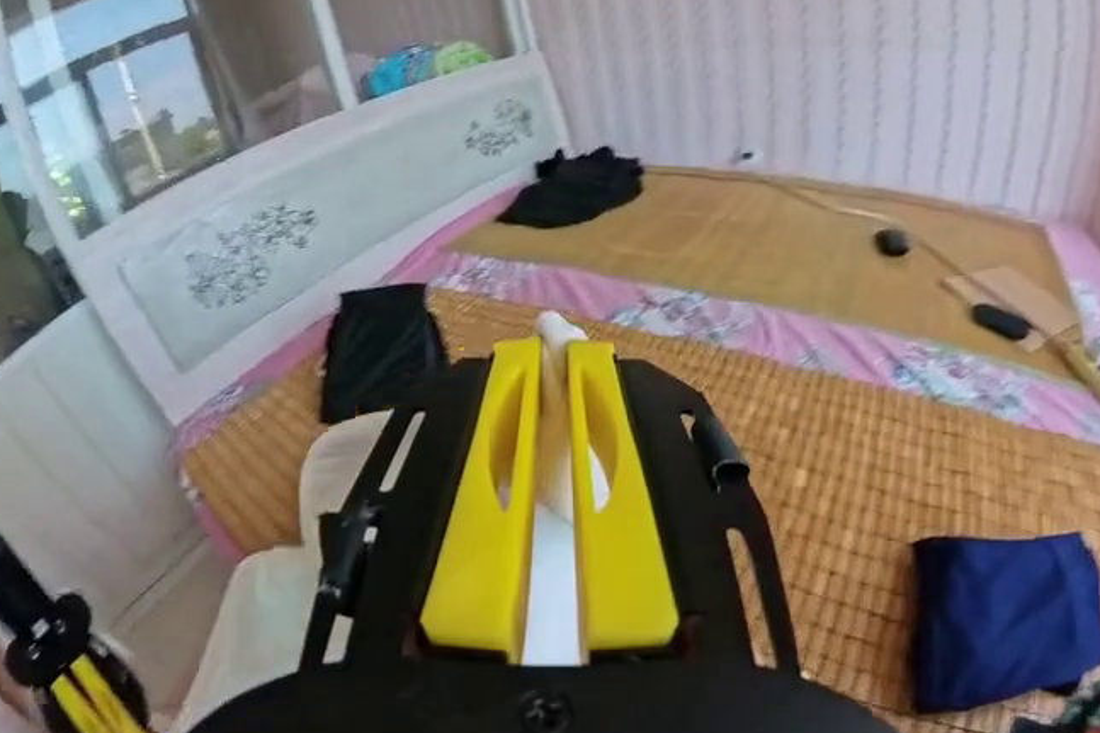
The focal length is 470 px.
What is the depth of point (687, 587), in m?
0.06
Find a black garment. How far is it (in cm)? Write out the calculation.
Location: (385, 342)
Edge pixels: (326, 361), (440, 333)
Apparent size = √((440 - 326)² + (361 - 333)²) = 117 px
Real size ≈ 23.1 cm
Depth = focal length · real size / apparent size = 470 · 23.1 / 117 = 92.8 cm
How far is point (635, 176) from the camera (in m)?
1.47
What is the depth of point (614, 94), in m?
1.51
